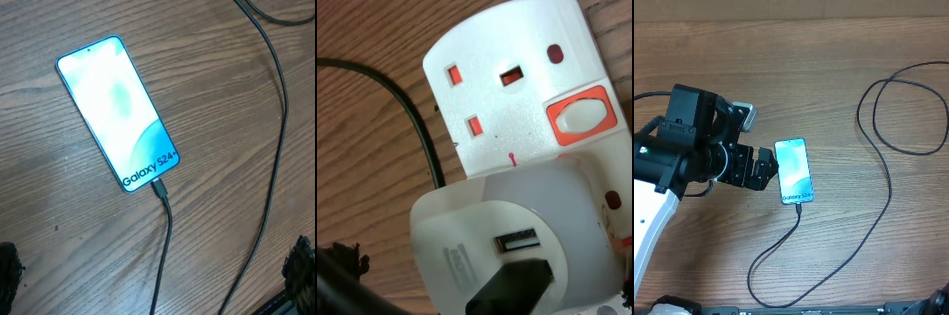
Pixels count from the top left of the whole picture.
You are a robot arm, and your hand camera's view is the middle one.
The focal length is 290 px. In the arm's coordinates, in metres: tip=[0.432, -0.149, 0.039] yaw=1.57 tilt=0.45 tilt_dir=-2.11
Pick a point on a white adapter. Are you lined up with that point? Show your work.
White adapter: pixel (510, 220)
Where the gripper would land: (497, 260)
Gap right in the picture ~ 0.009 m
Gap up in the picture ~ 0.020 m
Picture right, in the arm's axes = (cos(yaw), sin(yaw)) = (cos(1.57), sin(1.57)) = (0.001, 1.000)
Picture up, in the arm's axes = (-sin(yaw), cos(yaw)) = (-1.000, 0.001)
Move = gap right * picture right + gap up * picture up = 0.009 * (0.001, 1.000) + 0.020 * (-1.000, 0.001) = (-0.020, 0.009) m
Goal = tip + move = (0.432, -0.149) + (-0.020, 0.009) = (0.412, -0.140) m
Length of the move = sqrt((-0.020)**2 + 0.009**2) = 0.022 m
Lined up (within 0.02 m)? 0.022 >= 0.02, so no
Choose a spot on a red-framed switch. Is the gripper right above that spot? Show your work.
Red-framed switch: pixel (579, 118)
Where the gripper would land: (497, 260)
Gap right in the picture ~ 0.021 m
Gap up in the picture ~ 0.046 m
Picture right, in the arm's axes = (cos(yaw), sin(yaw)) = (cos(1.57), sin(1.57)) = (0.001, 1.000)
Picture up, in the arm's axes = (-sin(yaw), cos(yaw)) = (-1.000, 0.001)
Move = gap right * picture right + gap up * picture up = 0.021 * (0.001, 1.000) + 0.046 * (-1.000, 0.001) = (-0.046, 0.021) m
Goal = tip + move = (0.432, -0.149) + (-0.046, 0.021) = (0.386, -0.128) m
Length of the move = sqrt((-0.046)**2 + 0.021**2) = 0.051 m
Lined up (within 0.02 m)? 0.051 >= 0.02, so no
